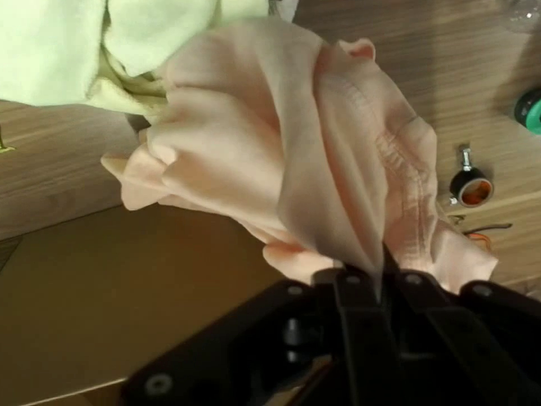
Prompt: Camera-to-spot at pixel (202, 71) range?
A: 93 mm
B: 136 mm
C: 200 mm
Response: C

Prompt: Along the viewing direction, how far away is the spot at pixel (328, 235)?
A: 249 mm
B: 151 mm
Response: B

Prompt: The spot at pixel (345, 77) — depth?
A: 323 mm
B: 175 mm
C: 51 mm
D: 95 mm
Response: B

